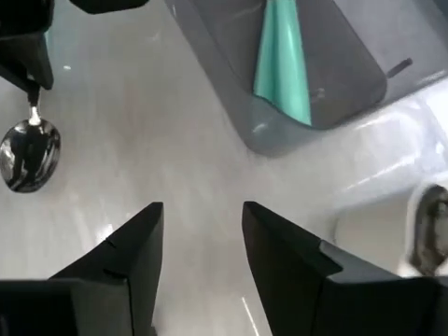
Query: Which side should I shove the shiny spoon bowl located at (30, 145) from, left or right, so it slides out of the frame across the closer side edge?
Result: right
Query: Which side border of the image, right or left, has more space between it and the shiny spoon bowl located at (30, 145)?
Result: right
